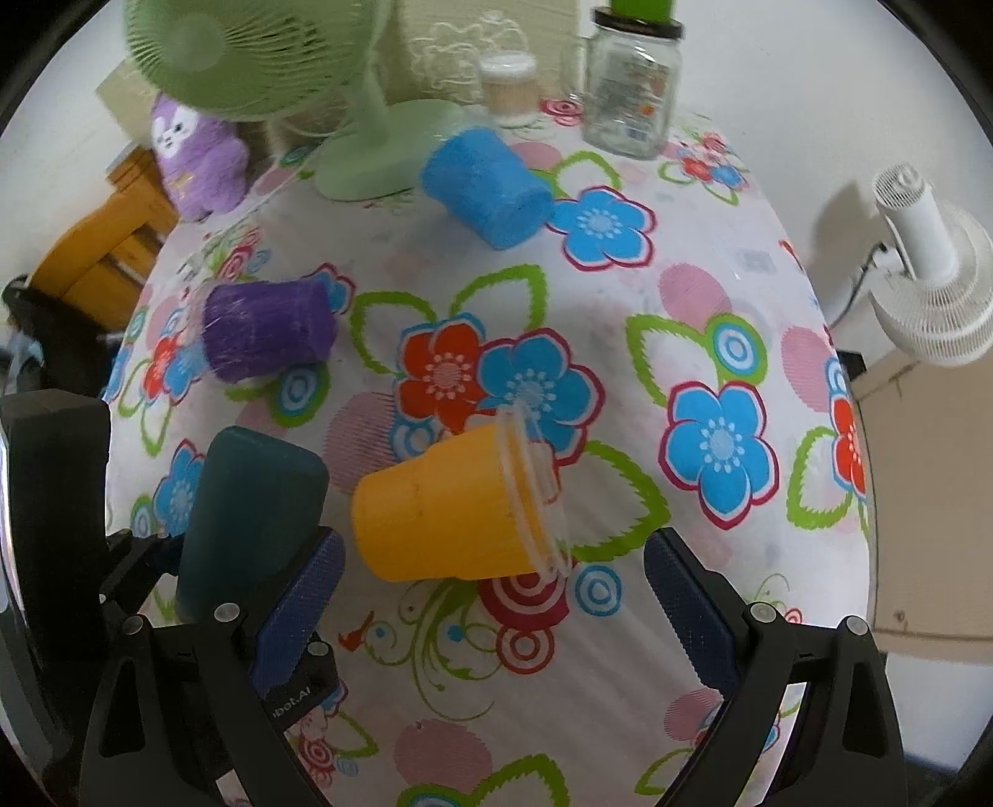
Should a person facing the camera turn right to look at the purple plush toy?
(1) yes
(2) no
1
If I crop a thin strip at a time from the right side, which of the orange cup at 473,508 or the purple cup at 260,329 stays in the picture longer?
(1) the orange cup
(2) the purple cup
2
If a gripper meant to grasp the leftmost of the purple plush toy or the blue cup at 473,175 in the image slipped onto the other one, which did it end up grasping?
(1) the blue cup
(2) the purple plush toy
1
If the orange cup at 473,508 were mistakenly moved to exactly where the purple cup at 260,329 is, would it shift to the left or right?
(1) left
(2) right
1
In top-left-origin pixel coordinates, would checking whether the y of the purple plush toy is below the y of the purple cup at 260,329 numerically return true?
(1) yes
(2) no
1
